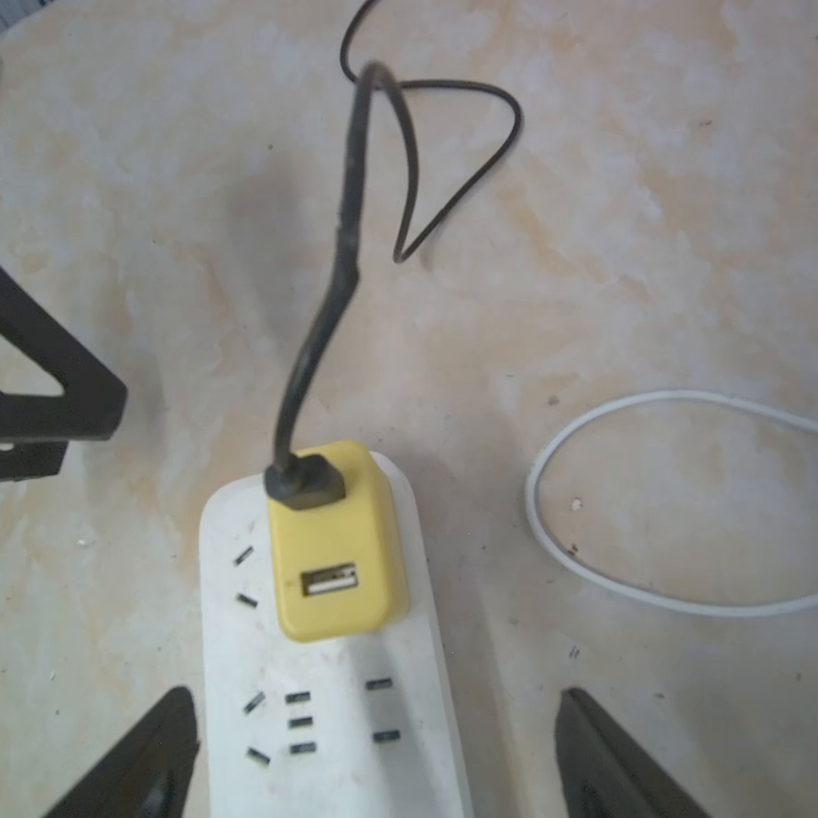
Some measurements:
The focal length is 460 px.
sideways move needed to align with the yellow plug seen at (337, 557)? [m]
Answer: The lateral move that lines the hand up with the yellow plug seen at (337, 557) is 0.010 meters left.
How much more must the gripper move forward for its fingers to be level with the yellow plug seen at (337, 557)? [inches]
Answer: Projected onto the approach axis, the distance from the fingertips to the yellow plug seen at (337, 557) comes to 0.8 inches.
